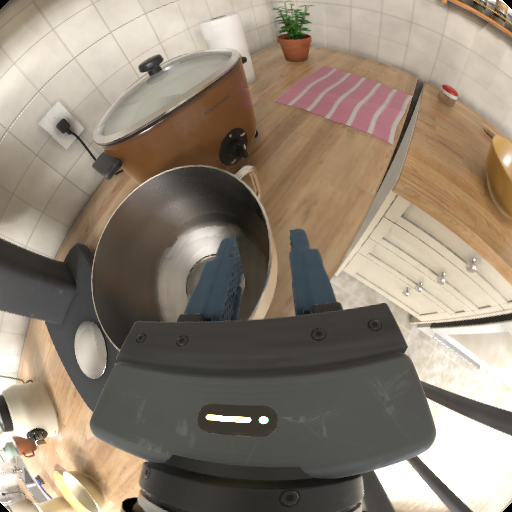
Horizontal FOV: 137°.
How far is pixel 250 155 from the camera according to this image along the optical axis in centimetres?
38.8

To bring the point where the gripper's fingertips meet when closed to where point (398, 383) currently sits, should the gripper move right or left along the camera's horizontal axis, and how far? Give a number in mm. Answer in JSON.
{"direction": "right", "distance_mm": 28}

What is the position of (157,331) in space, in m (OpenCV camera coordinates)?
(-0.036, 0.027, 0.069)

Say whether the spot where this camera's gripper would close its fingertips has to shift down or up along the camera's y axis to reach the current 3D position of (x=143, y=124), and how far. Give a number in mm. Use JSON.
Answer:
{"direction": "up", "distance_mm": 159}

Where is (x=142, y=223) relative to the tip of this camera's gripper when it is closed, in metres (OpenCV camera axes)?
(-0.157, -0.039, 0.101)

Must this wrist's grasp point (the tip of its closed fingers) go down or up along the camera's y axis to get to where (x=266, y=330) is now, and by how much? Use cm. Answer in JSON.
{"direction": "down", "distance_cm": 2.7}

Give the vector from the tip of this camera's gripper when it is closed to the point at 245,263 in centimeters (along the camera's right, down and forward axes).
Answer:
(-2.1, 1.5, 14.5)

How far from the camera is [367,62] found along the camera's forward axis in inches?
18.70

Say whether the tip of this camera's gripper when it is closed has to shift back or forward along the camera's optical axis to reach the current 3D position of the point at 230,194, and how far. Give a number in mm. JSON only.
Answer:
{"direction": "forward", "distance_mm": 84}

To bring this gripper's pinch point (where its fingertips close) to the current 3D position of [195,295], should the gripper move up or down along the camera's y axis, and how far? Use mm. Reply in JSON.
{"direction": "down", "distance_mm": 23}

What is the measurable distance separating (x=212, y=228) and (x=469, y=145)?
679mm

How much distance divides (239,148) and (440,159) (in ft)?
1.42

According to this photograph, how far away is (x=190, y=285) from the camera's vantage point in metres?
0.32

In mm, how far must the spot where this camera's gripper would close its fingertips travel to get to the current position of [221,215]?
151

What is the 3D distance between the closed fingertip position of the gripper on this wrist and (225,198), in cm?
12.5

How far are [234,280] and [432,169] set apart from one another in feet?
1.50

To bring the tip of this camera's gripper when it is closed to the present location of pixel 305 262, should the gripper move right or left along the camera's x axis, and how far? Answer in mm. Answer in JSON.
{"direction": "right", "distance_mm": 18}

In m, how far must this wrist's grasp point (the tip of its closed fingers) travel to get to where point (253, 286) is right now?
0.14

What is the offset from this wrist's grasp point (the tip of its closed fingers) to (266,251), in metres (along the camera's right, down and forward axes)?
(0.006, -0.001, 0.100)

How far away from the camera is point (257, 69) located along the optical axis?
526mm
